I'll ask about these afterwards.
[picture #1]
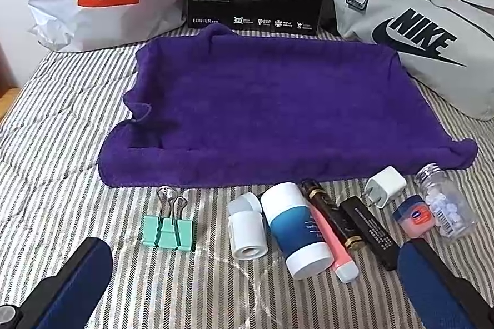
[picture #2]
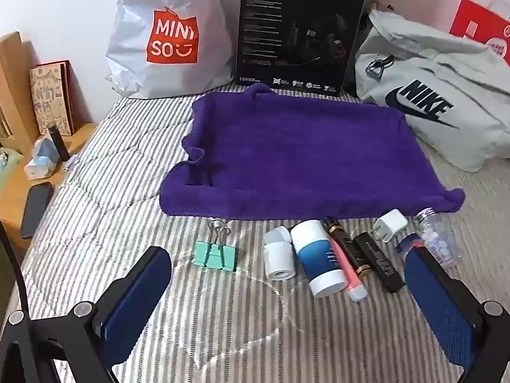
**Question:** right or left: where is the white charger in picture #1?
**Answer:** Right.

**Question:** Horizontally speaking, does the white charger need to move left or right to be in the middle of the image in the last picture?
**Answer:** Left.

